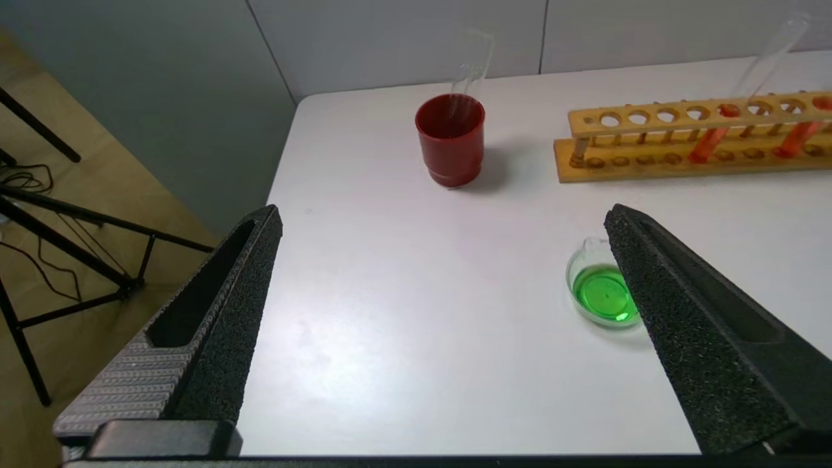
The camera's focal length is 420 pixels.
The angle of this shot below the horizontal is 55 degrees.
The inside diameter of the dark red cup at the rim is 75 millimeters.
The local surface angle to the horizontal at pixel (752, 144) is 6 degrees.
